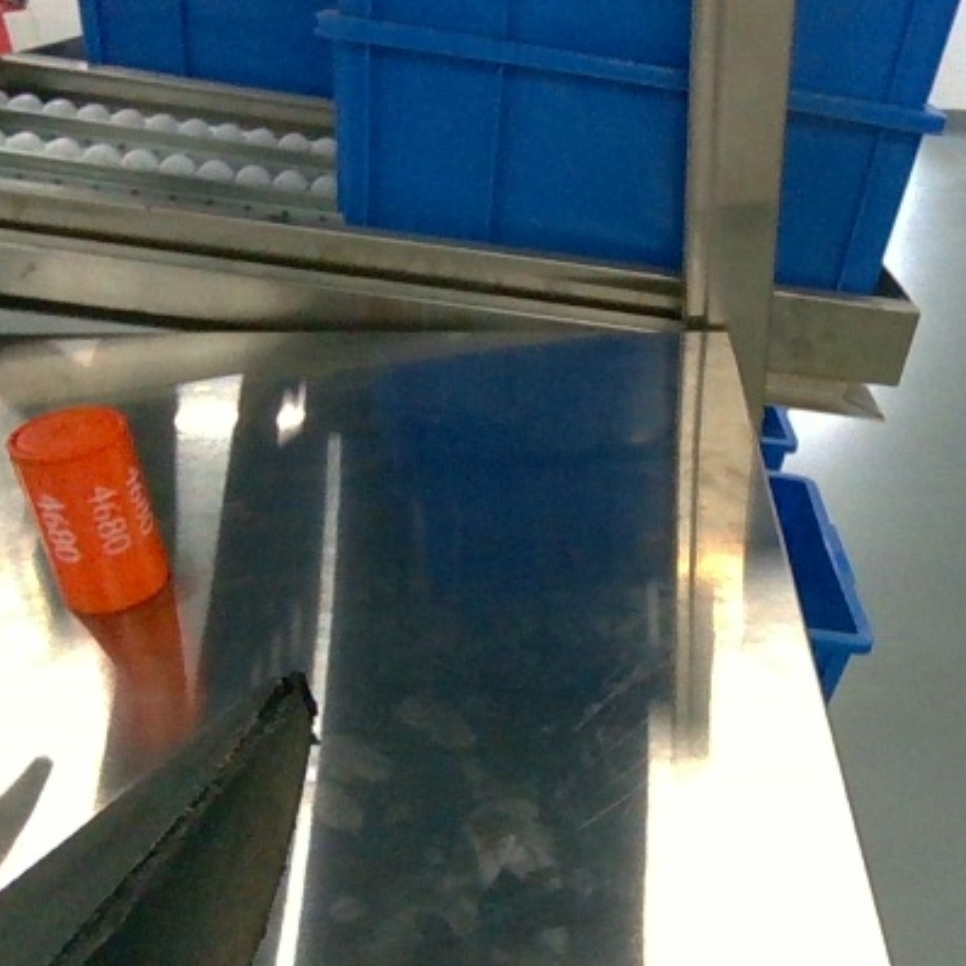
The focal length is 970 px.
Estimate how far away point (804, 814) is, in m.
0.349
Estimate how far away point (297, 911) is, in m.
0.314
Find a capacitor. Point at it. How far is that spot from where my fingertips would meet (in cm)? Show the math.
Where the fingertips would meet: at (696, 702), depth ~ 10.1 cm
Capacitor: at (93, 513), depth ~ 41.7 cm
Forward = object depth - fingertip depth = 41.7 - 10.1 = 31.6 cm
Right of the fingertips ~ -23.3 cm
Down from the fingertips ~ -1.0 cm
Distance = sqrt(forward**2 + right**2 + down**2) = sqrt(31.6**2 + (-23.3)**2 + (-1.0)**2) = 39.3 cm
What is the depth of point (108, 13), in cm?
115.0
